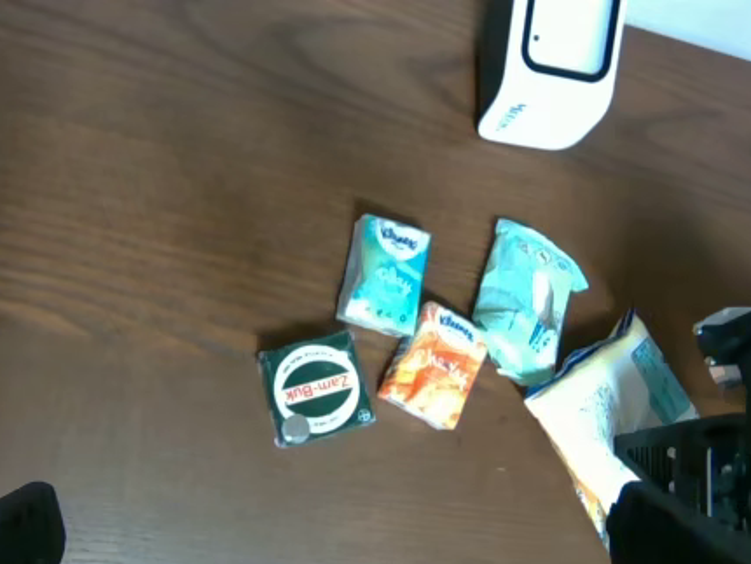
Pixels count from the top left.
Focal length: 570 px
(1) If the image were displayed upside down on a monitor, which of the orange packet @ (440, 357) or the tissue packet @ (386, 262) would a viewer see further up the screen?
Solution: the orange packet
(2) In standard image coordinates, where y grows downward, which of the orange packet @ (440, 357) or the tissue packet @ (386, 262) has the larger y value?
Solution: the orange packet
